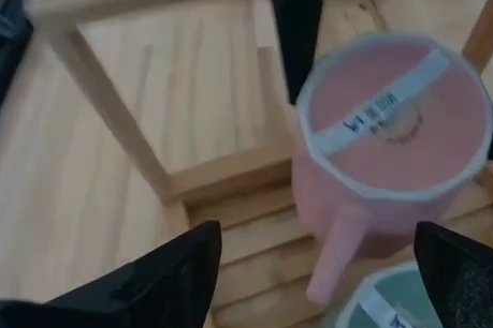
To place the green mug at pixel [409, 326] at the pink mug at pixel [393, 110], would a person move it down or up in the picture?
Up
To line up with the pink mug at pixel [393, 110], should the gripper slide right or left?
Right
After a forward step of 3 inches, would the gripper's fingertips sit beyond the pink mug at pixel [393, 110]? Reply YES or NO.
YES
